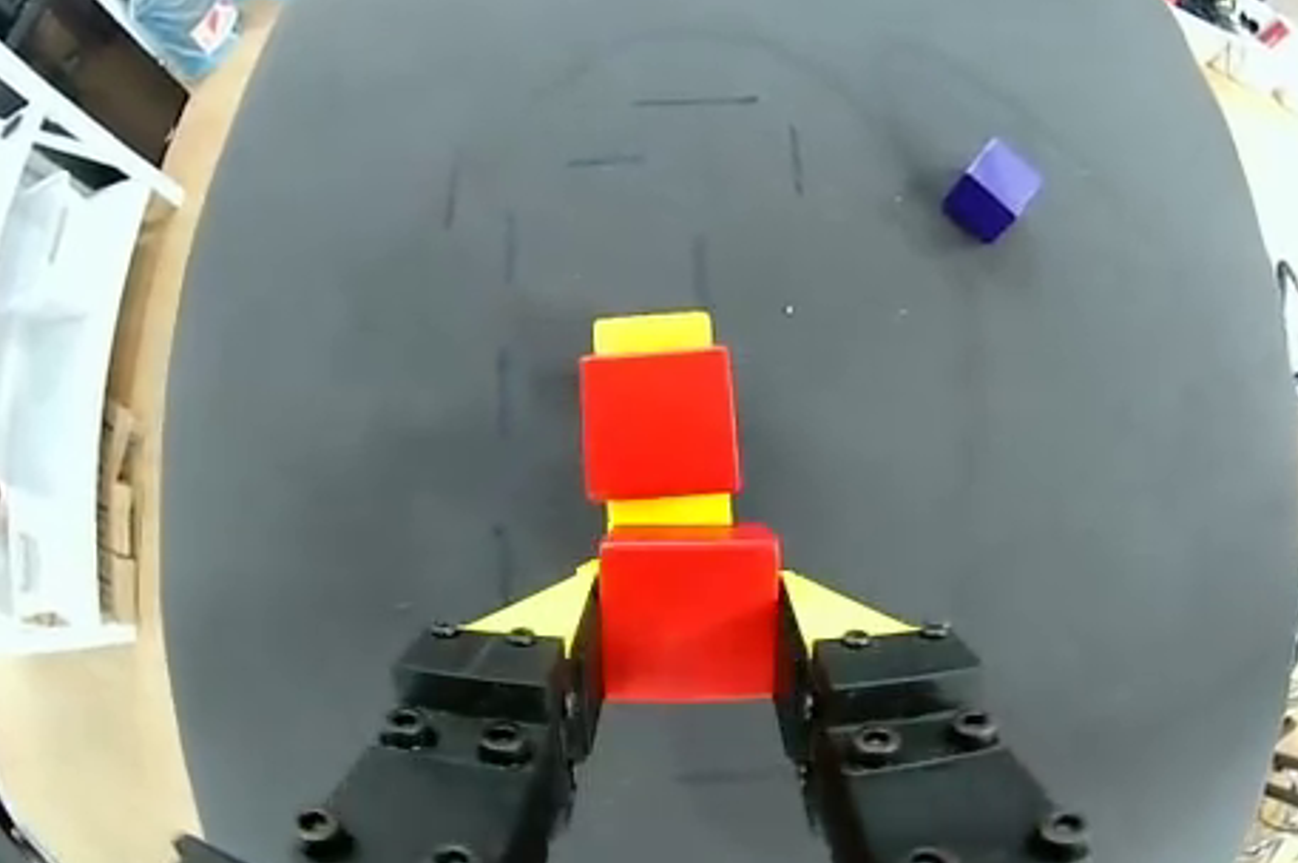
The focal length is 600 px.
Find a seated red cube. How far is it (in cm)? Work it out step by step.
Pixel: (660, 424)
Opposite edges: (653, 349), (664, 499)
Apparent size = sqrt((664 - 653)^2 + (499 - 349)^2) = 150 px
Real size ≈ 3.0 cm
Depth = focal length * real size / apparent size = 600 * 3.0 / 150 = 12.0 cm
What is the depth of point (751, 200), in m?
0.258
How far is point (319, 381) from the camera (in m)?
0.241
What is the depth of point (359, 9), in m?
0.301
